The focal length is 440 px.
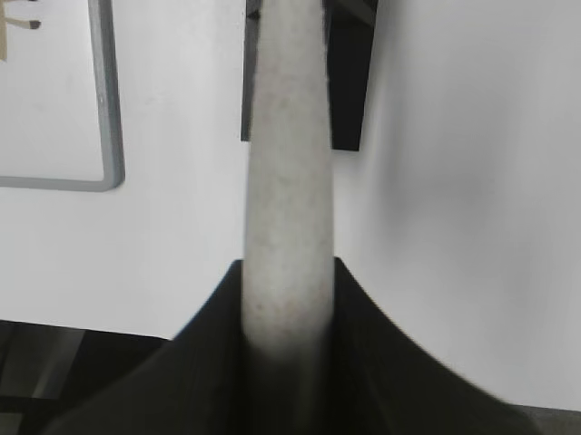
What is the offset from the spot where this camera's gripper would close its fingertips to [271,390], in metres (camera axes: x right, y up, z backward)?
(-0.003, -0.010, 0.037)

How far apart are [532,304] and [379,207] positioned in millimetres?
138

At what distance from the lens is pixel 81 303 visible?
0.351 meters

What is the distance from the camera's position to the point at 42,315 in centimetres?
35.6

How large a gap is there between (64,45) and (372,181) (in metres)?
0.218

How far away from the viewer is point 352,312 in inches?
3.51

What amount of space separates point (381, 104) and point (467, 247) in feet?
0.396

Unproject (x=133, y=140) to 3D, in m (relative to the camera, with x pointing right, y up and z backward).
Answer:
(-0.109, 0.041, -0.308)

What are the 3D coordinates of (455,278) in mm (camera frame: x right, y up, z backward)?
(119, -57, -327)

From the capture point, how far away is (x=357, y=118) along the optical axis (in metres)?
0.291

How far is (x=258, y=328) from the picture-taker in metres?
0.086

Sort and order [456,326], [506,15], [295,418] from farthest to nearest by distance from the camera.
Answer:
1. [456,326]
2. [506,15]
3. [295,418]

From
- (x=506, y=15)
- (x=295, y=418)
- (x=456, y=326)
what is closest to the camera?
(x=295, y=418)

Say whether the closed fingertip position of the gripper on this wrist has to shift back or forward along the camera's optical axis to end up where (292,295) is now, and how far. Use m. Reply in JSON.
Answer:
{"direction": "back", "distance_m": 0.035}

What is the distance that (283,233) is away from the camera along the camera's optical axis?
0.086m

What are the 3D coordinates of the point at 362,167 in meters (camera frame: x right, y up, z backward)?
(0.048, 0.023, -0.304)

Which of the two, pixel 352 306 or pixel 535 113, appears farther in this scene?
pixel 535 113

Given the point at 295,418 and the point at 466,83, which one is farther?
the point at 466,83

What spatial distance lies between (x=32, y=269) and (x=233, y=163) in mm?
180

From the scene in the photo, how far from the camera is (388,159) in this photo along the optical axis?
0.302m

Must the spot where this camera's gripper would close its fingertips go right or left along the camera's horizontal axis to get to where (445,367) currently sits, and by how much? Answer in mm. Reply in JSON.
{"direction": "right", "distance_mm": 26}

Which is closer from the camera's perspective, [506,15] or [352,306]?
[352,306]

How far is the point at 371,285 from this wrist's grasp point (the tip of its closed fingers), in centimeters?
22.4

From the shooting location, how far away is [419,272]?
32.7cm

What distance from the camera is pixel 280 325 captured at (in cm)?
8.5

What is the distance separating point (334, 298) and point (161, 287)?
276mm
